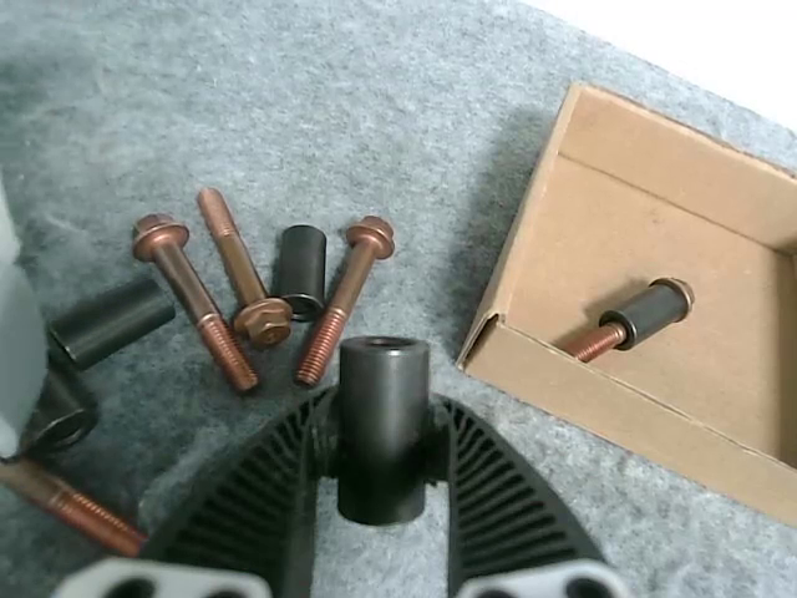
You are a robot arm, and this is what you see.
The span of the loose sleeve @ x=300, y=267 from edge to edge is 0.8 in.
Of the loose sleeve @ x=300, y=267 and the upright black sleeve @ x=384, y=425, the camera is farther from the loose sleeve.
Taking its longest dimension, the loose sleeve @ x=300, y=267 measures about 1.4 in.
